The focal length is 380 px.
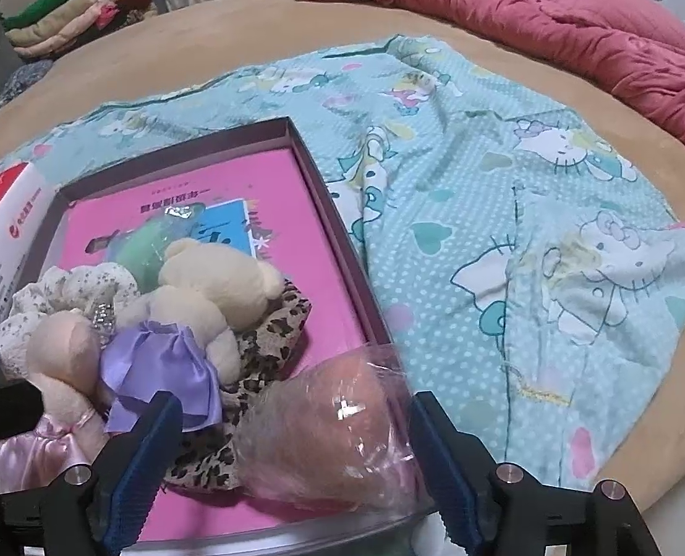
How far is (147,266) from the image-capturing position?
18.2cm

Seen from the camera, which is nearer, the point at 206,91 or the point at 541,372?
the point at 541,372

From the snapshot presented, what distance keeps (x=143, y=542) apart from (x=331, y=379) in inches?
4.58

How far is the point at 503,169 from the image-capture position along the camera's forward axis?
0.274 metres

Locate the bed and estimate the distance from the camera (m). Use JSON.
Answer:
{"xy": [553, 219], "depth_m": 0.232}

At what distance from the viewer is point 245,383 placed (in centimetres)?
15.2

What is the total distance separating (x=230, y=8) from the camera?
0.988m

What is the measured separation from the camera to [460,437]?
9.1cm

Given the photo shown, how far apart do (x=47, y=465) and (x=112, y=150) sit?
1.315ft

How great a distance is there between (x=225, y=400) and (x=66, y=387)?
6.8 centimetres

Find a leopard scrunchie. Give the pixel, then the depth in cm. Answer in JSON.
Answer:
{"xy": [268, 331], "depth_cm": 16.6}

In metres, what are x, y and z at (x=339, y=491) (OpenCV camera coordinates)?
(0.001, 0.070, 0.113)

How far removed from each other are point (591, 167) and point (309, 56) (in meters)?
0.416

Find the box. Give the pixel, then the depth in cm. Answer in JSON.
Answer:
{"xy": [336, 238], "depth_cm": 22.0}

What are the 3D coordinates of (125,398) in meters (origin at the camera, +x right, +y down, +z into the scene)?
(-0.083, 0.046, 0.125)

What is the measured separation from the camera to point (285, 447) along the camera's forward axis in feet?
0.387

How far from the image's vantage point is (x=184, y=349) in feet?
0.448

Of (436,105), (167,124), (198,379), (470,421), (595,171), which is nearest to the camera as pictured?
(198,379)

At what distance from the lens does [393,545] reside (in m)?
0.129

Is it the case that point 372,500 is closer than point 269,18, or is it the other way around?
point 372,500

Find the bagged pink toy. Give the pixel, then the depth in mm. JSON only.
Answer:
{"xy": [336, 442], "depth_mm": 113}
